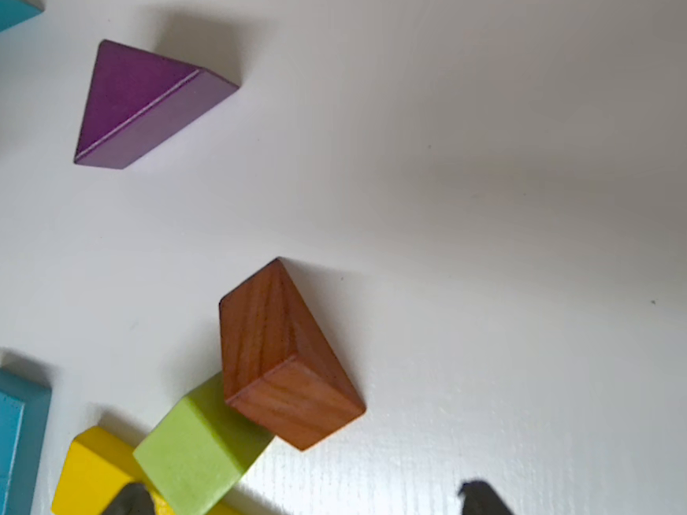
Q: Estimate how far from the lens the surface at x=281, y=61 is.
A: Roughly 0.184 meters
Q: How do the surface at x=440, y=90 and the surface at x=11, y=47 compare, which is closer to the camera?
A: The surface at x=440, y=90
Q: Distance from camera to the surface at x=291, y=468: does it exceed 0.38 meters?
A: No
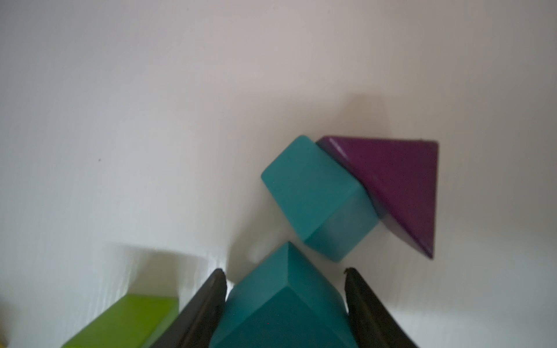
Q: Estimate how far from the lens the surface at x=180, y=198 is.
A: Roughly 0.099 meters
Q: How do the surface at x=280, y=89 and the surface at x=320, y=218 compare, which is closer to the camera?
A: The surface at x=320, y=218
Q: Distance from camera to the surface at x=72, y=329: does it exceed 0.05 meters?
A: Yes
